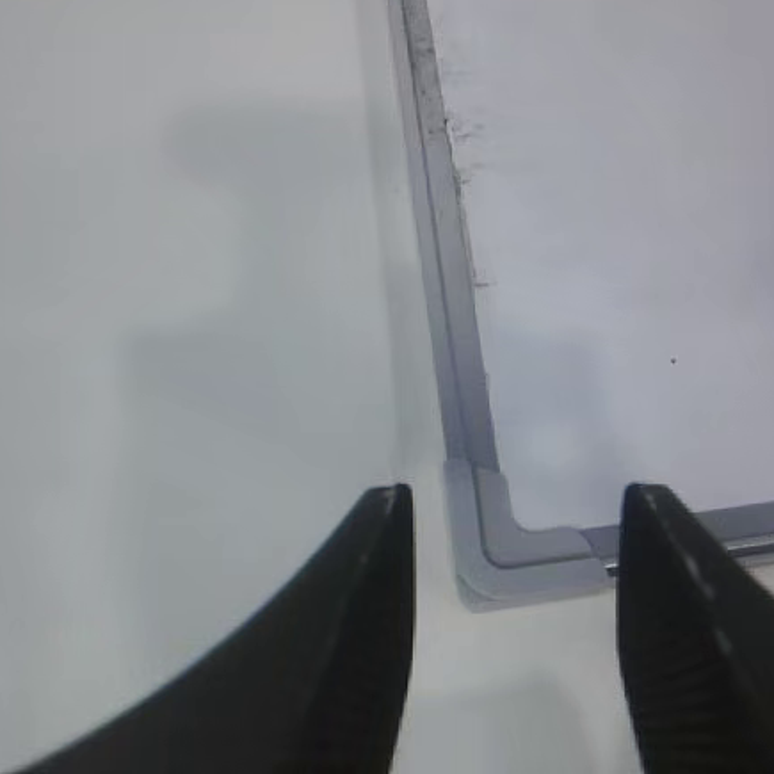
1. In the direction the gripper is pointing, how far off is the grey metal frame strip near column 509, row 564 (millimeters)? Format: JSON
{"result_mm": 139}
